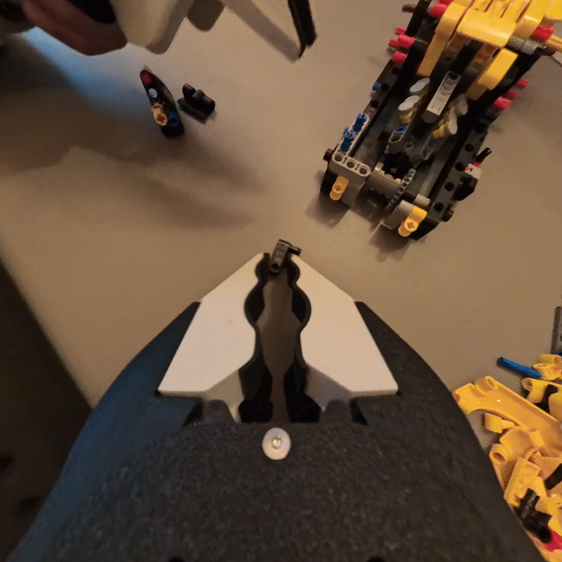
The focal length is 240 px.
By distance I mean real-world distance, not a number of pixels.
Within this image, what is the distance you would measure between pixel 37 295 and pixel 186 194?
10.6cm

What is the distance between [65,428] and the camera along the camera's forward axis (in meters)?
0.116

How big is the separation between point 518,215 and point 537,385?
0.381ft

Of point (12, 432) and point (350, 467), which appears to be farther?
point (12, 432)

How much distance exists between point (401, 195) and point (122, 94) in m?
0.207

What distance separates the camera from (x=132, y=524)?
0.130 ft

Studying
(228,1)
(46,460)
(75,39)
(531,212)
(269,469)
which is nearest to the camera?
(269,469)

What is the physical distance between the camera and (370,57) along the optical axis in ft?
0.632

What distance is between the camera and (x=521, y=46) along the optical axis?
0.147m

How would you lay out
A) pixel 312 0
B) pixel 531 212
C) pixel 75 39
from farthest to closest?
pixel 312 0 > pixel 531 212 > pixel 75 39

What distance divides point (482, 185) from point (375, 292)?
0.394 feet

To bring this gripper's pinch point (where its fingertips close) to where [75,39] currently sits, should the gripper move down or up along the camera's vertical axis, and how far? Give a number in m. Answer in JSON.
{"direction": "up", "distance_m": 0.118}

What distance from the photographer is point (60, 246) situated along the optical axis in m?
0.147

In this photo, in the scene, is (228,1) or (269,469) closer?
(269,469)

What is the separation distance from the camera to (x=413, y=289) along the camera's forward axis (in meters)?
0.157

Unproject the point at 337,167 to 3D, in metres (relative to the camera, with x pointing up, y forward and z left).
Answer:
(0.066, 0.137, -0.033)

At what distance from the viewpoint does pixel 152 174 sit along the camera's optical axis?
161 millimetres

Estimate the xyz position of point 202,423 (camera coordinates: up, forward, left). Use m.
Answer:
(-0.035, 0.057, 0.019)

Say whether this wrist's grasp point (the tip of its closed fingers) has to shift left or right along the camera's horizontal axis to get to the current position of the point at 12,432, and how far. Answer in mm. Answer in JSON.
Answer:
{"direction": "left", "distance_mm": 122}

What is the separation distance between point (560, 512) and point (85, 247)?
309 millimetres

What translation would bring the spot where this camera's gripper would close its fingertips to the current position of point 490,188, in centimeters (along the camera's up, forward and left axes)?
(5.4, 2.3, -15.7)

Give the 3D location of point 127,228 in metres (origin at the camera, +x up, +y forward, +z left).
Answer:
(0.034, 0.152, 0.099)

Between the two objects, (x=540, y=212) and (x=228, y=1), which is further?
(x=540, y=212)

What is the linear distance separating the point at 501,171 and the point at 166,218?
247 mm

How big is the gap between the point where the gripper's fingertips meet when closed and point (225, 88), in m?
0.139

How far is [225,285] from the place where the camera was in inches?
4.12

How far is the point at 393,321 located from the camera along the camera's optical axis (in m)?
0.151
